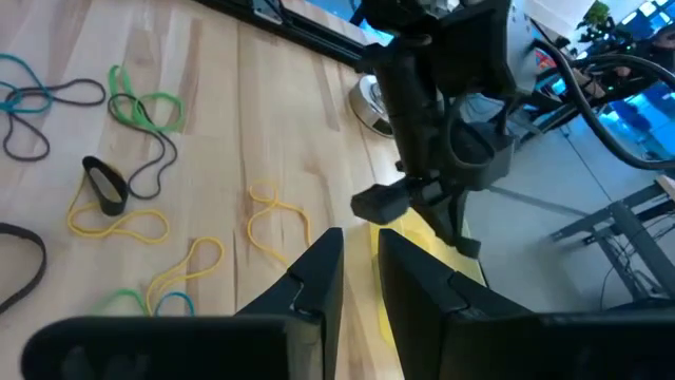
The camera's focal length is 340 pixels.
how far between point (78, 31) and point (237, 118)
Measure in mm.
My estimate is 197 millimetres.
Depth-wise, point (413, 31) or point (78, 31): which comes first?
Closer: point (413, 31)
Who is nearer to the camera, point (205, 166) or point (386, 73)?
Looks like point (386, 73).
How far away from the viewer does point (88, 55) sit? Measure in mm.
375 millimetres from the camera.
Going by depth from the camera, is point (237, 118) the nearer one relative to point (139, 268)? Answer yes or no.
No
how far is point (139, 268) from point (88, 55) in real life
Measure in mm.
~256 millimetres
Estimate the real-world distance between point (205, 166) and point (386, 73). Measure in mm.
I'd say 218 millimetres.
